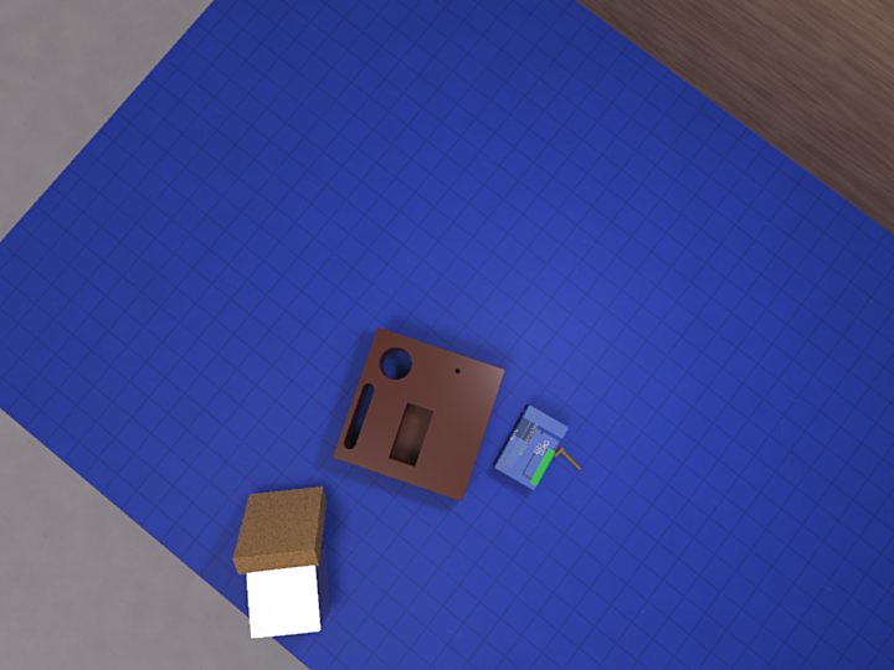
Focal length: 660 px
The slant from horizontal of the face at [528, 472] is 0°.
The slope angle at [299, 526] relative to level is 52°.
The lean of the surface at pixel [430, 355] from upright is 90°.
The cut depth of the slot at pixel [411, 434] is 5 centimeters.
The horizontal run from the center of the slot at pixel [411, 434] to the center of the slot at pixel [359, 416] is 7 centimeters.
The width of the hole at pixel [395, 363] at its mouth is 4 centimeters.
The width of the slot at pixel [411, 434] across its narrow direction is 3 centimeters.
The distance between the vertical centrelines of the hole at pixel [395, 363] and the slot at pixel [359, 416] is 8 centimeters.
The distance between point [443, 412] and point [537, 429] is 12 centimeters.
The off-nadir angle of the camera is 6°.
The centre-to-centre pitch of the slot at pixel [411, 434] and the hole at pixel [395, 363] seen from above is 9 centimeters.
